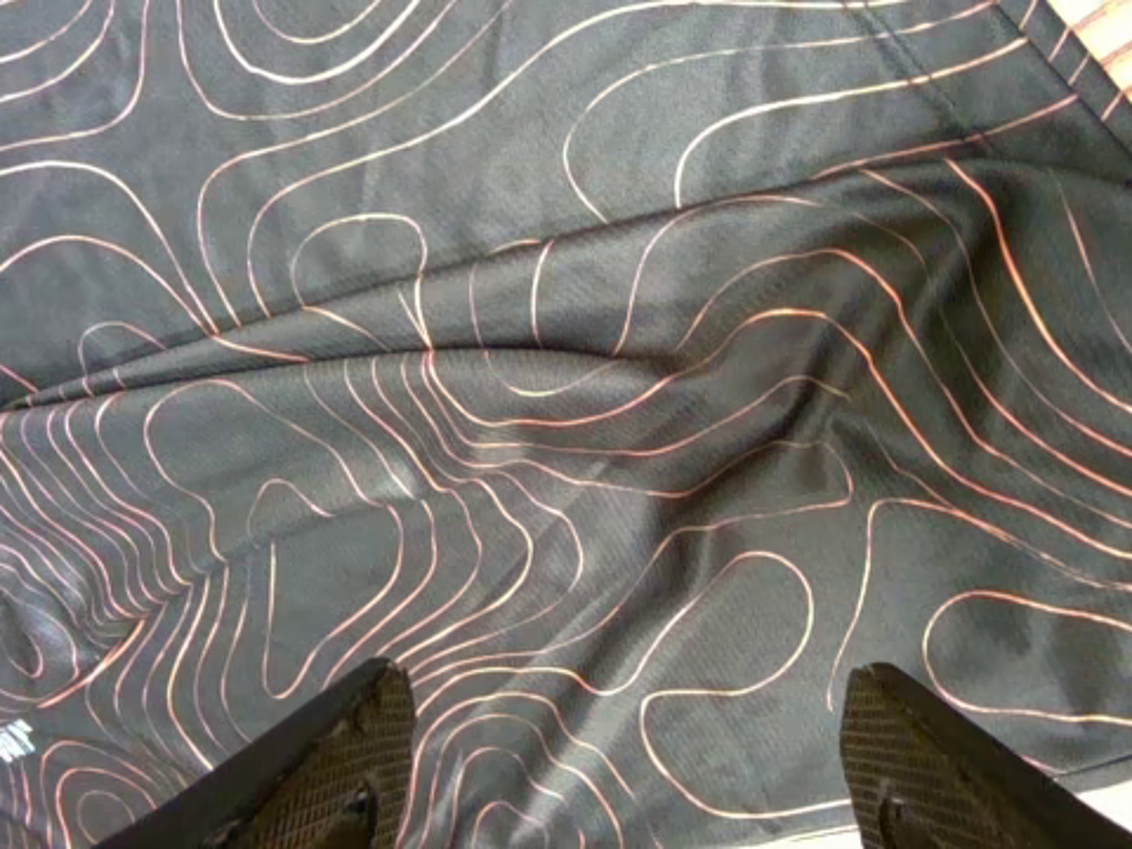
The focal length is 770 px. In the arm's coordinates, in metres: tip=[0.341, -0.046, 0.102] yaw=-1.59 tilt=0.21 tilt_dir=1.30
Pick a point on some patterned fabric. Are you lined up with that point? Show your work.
Patterned fabric: pixel (645, 357)
Spot straight below the gripper: (715, 403)
Gap right in the picture ≈ -0.018 m
Gap up in the picture ≈ 0.011 m
Picture right, in the arm's axes = (cos(yaw), sin(yaw)) = (cos(-1.59), sin(-1.59)) = (-0.019, -1.000)
Picture up, in the arm's axes = (-sin(yaw), cos(yaw)) = (1.000, -0.019)
Move = gap right × picture right + gap up × picture up = -0.018 × (-0.019, -1.000) + 0.011 × (1.000, -0.019) = (0.011, 0.018) m
Target = tip + move = (0.341, -0.046) + (0.011, 0.018) = (0.352, -0.028) m
Distance to move = √(0.011² + 0.018²) = 0.021 m
Lined up (within 0.02 m)? 0.021 ≥ 0.02, so no
